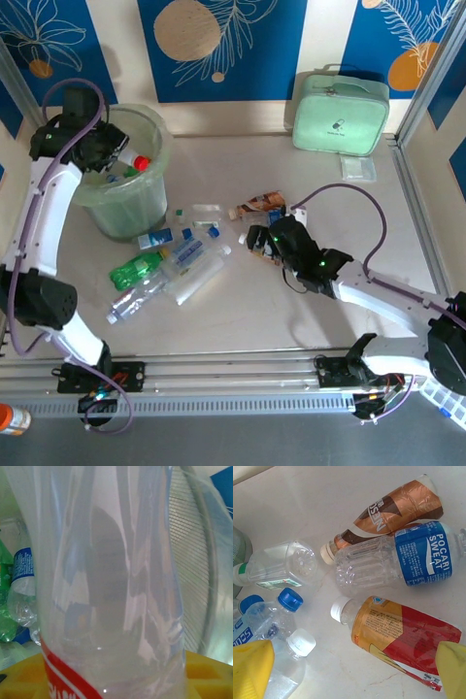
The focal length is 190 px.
**closer one? the surface at (390, 642) / the blue-capped bottle at (271, 617)**
The surface at (390, 642)

**The brown-labelled bottle at (401, 507) nearer to the lens than the Pocari Sweat bottle at (412, 555)?**
No

**Could you estimate how far the red-orange labelled bottle at (401, 640) is from the camera? No need to be exact. Say it as you would aloud.**
Sixteen centimetres

**the depth at the surface at (307, 548)? No need to be exact. Say it as you would aloud.**
Twenty-eight centimetres

**Please report the distance between the lens and the surface at (287, 570). No need to be exact. Say it as you would aloud.**
Twenty-five centimetres

**How far away does the surface at (354, 587) sit from the point where this was shot? No need to be exact. Say it as you would aloud.**
Twenty-one centimetres

**Say how far the blue-capped bottle at (271, 617) is from the red-orange labelled bottle at (401, 640). No need to be exact. Say it as you would aloud.**
Seventeen centimetres

**Work out whether the surface at (245, 683) or the surface at (275, 569) is the more distant one.**
The surface at (275, 569)

